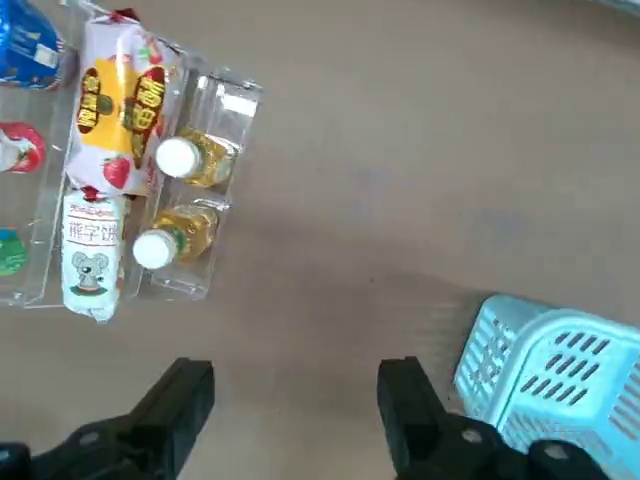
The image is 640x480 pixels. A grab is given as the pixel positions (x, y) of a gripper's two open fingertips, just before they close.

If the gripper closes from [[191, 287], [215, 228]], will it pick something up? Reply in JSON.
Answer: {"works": false, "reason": "misses"}

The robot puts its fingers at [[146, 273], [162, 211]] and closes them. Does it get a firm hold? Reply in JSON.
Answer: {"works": true}

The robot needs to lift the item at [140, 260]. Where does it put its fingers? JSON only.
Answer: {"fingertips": [[137, 219], [189, 269]]}

